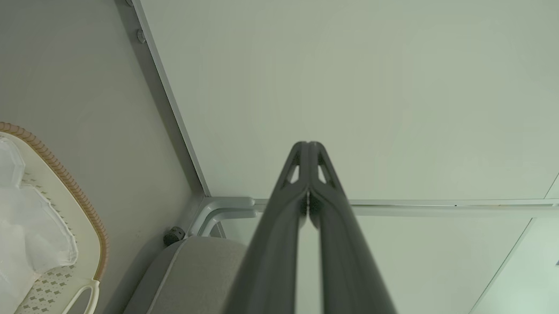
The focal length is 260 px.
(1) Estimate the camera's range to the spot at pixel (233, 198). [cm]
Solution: 96.9 cm.
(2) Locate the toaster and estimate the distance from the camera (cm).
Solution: Not found.
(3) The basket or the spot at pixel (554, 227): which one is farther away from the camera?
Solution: The spot at pixel (554, 227).
